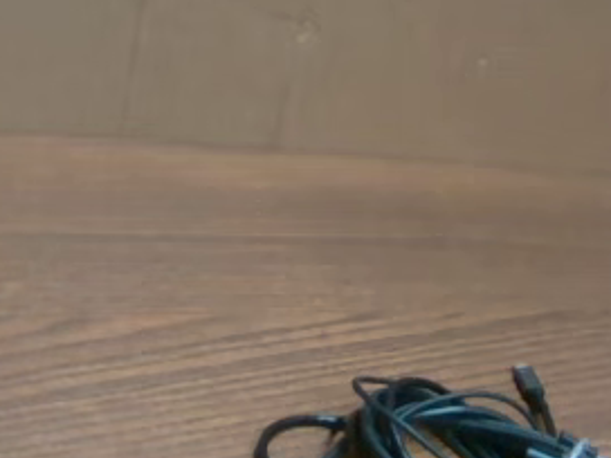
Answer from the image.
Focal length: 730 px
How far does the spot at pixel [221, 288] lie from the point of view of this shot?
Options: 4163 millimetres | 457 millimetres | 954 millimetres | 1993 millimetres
457 millimetres

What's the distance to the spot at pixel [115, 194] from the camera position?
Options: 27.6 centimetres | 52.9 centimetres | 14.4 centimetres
52.9 centimetres

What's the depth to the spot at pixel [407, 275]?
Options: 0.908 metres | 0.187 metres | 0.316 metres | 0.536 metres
0.536 metres

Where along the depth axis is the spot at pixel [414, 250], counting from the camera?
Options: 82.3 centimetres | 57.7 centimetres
57.7 centimetres

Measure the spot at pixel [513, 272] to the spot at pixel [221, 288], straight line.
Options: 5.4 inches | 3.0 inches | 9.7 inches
9.7 inches

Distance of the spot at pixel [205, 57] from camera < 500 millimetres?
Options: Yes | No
No

